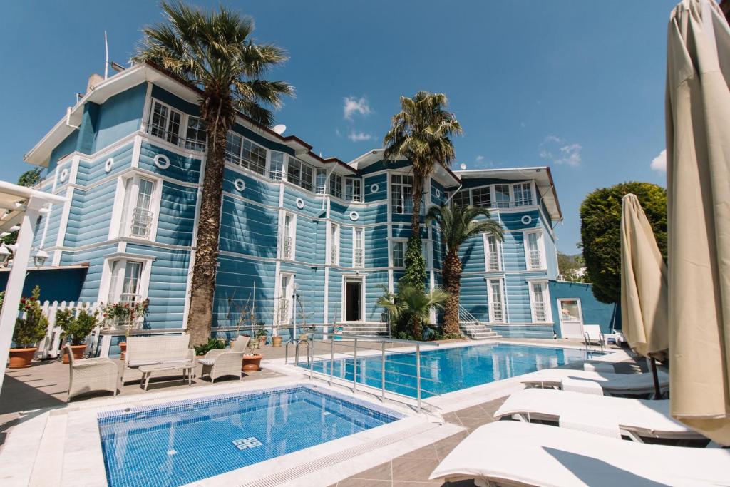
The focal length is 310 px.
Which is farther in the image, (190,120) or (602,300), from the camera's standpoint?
(190,120)

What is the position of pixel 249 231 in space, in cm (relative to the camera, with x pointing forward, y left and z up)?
(1428, 525, 55)

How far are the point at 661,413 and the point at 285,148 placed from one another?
53.4 ft

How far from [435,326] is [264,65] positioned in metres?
14.2

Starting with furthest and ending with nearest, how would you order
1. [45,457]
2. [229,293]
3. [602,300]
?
[229,293] > [602,300] > [45,457]

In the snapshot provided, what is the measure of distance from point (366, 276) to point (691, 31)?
1700cm

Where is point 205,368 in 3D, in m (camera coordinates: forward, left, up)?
(7.16, 3.64, -2.87)

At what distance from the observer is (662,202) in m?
8.15

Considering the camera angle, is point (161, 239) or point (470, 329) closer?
point (161, 239)

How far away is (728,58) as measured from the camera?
4.93 ft

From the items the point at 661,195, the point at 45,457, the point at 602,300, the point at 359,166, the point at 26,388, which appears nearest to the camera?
the point at 45,457

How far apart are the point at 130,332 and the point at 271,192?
8126 millimetres

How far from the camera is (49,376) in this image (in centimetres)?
708

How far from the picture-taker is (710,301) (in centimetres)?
135

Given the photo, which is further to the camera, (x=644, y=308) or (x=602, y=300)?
(x=602, y=300)

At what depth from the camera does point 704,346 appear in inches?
52.1

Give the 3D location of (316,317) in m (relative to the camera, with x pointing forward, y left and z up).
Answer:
(16.25, 2.50, -3.85)

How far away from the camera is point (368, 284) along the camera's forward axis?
18125 millimetres

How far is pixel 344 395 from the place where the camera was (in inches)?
235

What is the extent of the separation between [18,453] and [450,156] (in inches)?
649

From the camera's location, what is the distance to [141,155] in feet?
37.2

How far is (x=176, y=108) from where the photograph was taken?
12.7 meters

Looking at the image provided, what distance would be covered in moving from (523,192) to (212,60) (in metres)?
18.1
